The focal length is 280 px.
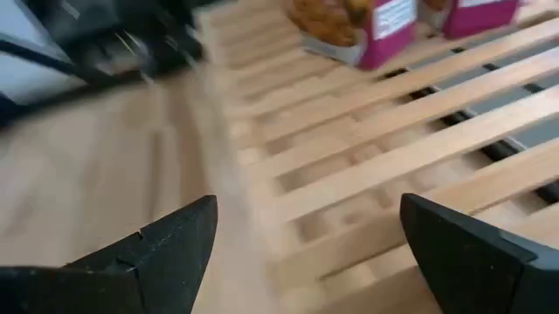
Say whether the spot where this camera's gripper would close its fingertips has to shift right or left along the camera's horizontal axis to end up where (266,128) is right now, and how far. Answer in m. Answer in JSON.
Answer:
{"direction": "left", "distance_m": 0.021}

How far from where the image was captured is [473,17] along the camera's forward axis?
18.0 cm

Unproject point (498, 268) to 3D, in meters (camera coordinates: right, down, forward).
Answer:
(0.048, 0.025, 0.063)

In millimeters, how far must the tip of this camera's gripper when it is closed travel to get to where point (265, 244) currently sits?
26

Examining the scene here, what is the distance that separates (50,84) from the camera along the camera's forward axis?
2.246 ft

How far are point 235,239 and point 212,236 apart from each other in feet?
0.734

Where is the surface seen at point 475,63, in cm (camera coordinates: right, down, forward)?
(11.4, -5.6, 16.8)

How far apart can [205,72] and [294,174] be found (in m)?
0.533

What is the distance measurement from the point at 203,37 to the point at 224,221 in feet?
0.663

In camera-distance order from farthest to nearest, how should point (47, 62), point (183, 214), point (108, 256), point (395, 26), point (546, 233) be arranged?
point (47, 62) → point (546, 233) → point (395, 26) → point (183, 214) → point (108, 256)

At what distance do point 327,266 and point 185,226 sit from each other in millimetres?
53

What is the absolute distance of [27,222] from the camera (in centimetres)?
39.5

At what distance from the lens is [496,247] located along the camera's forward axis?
6.5 centimetres

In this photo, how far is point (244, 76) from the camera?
214 millimetres

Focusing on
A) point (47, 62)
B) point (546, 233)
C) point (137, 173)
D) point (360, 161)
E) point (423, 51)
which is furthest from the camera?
point (47, 62)

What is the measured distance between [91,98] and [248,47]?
55.0cm

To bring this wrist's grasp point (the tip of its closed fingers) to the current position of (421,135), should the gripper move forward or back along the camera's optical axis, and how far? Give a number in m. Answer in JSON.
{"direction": "forward", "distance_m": 0.032}

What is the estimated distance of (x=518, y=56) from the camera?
6.59 inches

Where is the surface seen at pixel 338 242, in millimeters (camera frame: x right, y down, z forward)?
(21, 33, 108)

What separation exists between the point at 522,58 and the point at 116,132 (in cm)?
56.5

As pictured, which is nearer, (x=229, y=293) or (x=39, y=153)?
(x=229, y=293)

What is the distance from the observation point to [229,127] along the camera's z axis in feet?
0.573

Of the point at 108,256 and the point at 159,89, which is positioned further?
the point at 159,89

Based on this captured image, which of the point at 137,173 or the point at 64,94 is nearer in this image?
the point at 137,173

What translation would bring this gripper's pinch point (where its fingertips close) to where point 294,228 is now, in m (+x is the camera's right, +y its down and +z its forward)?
(-0.006, 0.011, 0.008)

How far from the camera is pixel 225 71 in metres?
0.225

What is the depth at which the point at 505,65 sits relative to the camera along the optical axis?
16.4 centimetres
